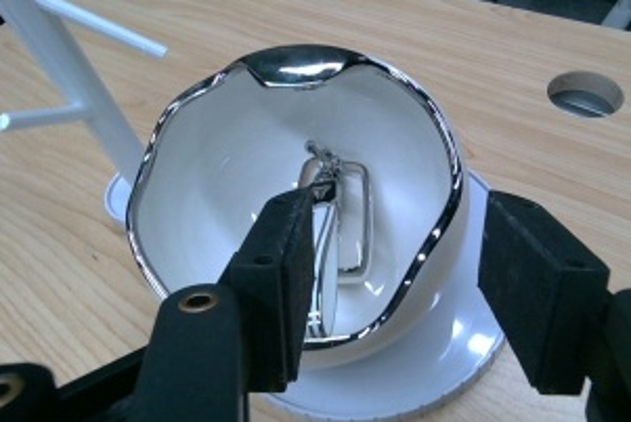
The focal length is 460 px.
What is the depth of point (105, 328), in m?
0.25
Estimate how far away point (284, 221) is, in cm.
9.1
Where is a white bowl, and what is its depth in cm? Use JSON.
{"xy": [309, 80], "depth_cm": 16.8}
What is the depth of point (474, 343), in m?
0.21
